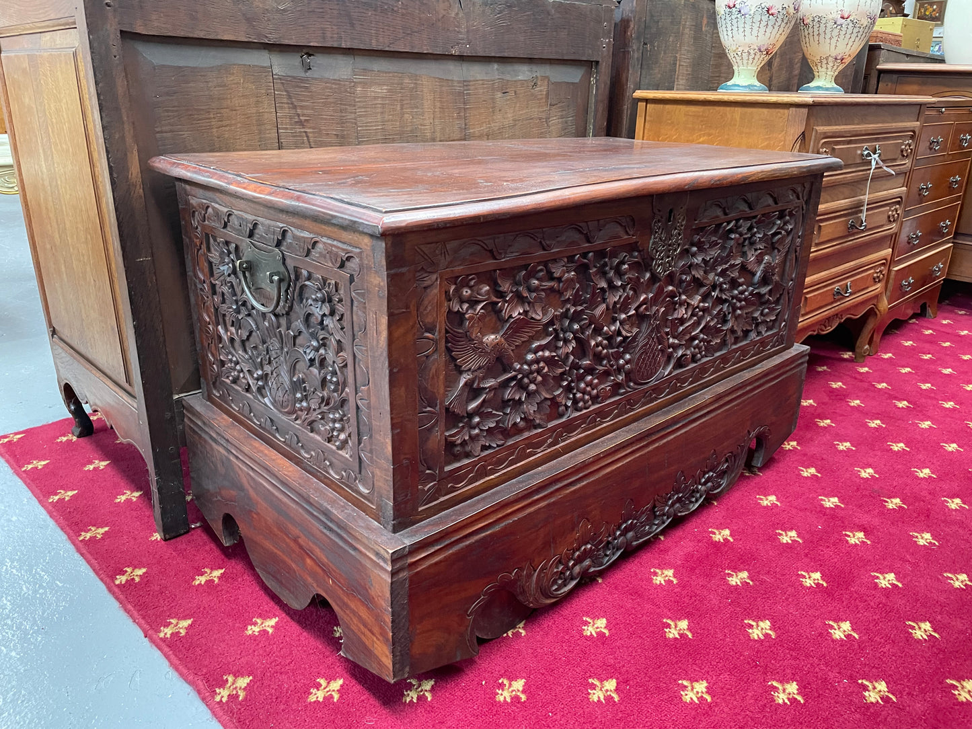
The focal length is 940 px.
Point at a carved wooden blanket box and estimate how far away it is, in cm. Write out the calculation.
Position in the image: (482, 366)
Edge pixels: (190, 449), (803, 274)
Size in the image = √((803 - 190)² + (449 - 274)²) = 637 px
Physical size ≈ 105.6 cm
Depth = focal length · physical size / size in the image = 940 · 105.6 / 637 = 155.8 cm
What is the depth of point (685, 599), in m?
1.723
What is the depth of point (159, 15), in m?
1.625
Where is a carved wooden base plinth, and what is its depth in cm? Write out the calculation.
Position in the image: (486, 530)
Edge pixels: (257, 569), (792, 428)
Size in the image = √((792 - 257)² + (569 - 428)²) = 553 px
Physical size ≈ 94.5 cm
Depth = focal length · physical size / size in the image = 940 · 94.5 / 553 = 160.6 cm
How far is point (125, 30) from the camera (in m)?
1.592
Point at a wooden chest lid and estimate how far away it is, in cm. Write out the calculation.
Position in the image: (475, 176)
Edge pixels: (159, 171), (835, 166)
Size in the image = √((835 - 159)² + (171 - 166)²) = 676 px
Physical size ≈ 110.9 cm
Depth = focal length · physical size / size in the image = 940 · 110.9 / 676 = 154.2 cm
